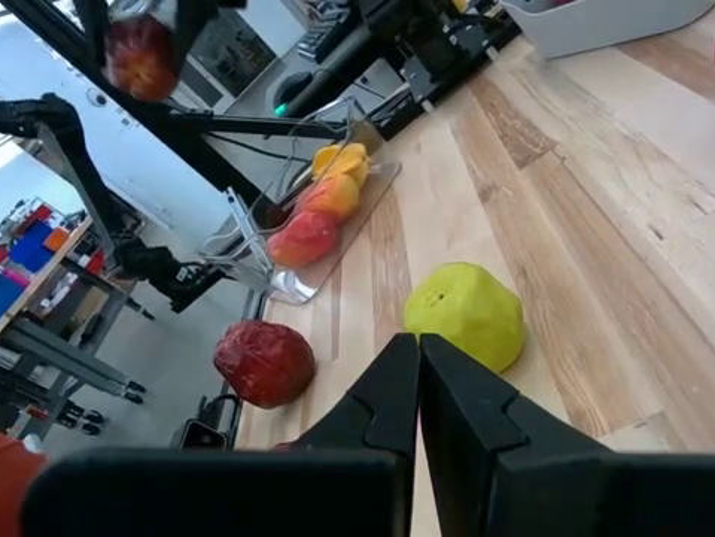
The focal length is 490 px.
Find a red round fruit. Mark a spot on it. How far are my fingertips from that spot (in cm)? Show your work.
Where the fingertips would meet: at (418, 353), depth ≈ 10.9 cm
Red round fruit: at (262, 351), depth ≈ 42.3 cm
Forward = object depth - fingertip depth = 42.3 - 10.9 = 31.4 cm
Right of the fingertips ≈ -10.5 cm
Down from the fingertips ≈ 5.1 cm
Straight-line distance = √(forward² + right² + down²) = √(31.4² + (-10.5)² + 5.1²) = 33.5 cm
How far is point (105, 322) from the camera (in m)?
3.599
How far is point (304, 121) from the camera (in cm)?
71.1
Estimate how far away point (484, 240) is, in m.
0.412
